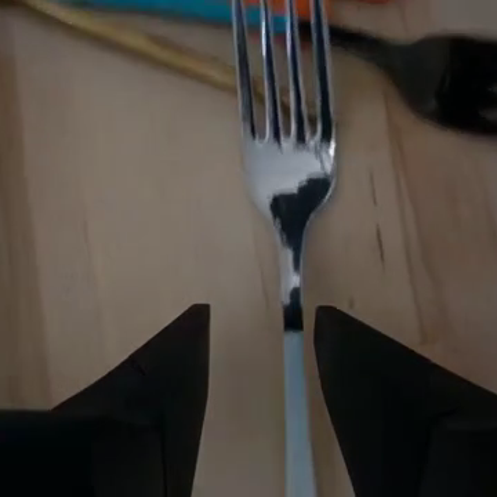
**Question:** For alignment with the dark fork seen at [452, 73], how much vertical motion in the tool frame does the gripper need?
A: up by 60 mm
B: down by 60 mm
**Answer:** A

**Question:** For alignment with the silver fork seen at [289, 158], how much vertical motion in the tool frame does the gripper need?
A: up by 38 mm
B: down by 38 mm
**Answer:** A

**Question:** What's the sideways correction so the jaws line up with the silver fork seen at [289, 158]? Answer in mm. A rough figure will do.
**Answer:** right by 6 mm

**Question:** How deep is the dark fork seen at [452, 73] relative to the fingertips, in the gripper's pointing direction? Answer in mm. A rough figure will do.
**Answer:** 28 mm

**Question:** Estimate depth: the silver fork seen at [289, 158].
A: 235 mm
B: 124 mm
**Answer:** B

